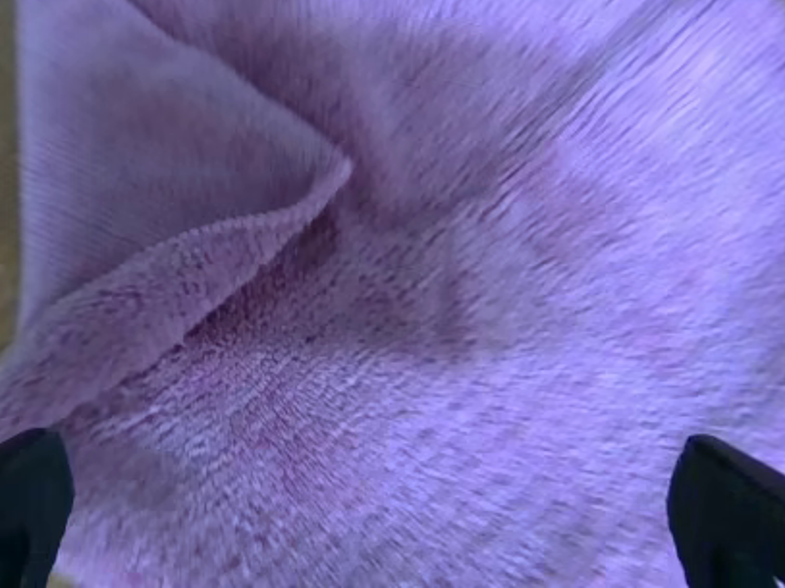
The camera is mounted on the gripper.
pointing line of jaws within 2 centimeters of the cloth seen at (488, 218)
No.
How much approach distance remains between the fingertips and the cloth?
9.2 centimeters.
